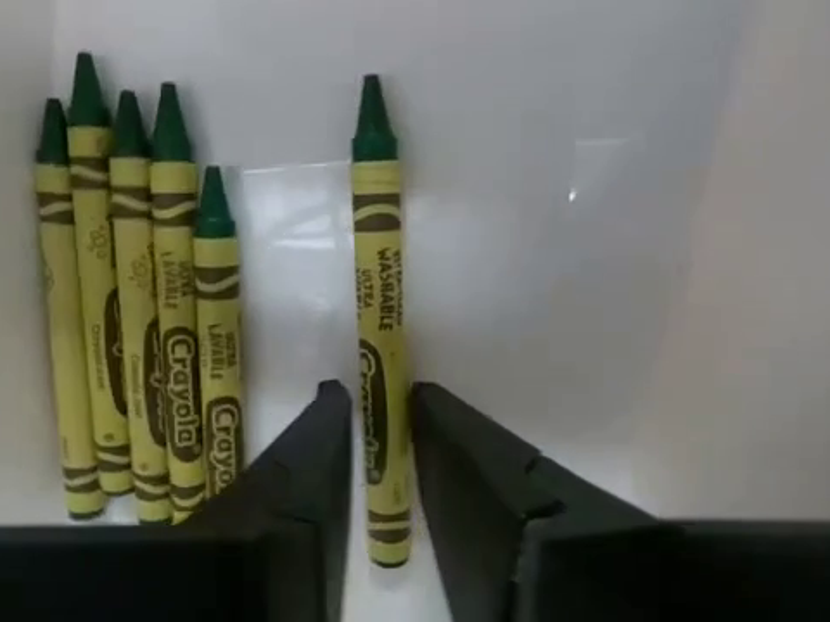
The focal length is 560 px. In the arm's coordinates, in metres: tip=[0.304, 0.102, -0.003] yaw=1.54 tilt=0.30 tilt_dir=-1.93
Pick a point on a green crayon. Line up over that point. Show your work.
Green crayon: at (377, 260)
Where the gripper would land: (391, 405)
Offset right in the image ≈ -0.004 m
Offset up in the image ≈ 0.029 m
Image right, in the arm's axes = (cos(yaw), sin(yaw)) = (cos(1.54), sin(1.54)) = (0.031, 1.000)
Image up, in the arm's axes = (-sin(yaw), cos(yaw)) = (-1.000, 0.031)
Move = offset right * image right + offset up * image up = -0.004 * (0.031, 1.000) + 0.029 * (-1.000, 0.031) = (-0.029, -0.003) m
New position = tip + move = (0.304, 0.102) + (-0.029, -0.003) = (0.275, 0.099) m
Length of the move = sqrt((-0.029)^2 + (-0.003)^2) = 0.029 m
Lined up already (within 0.02 m)? 0.029 >= 0.02, so no
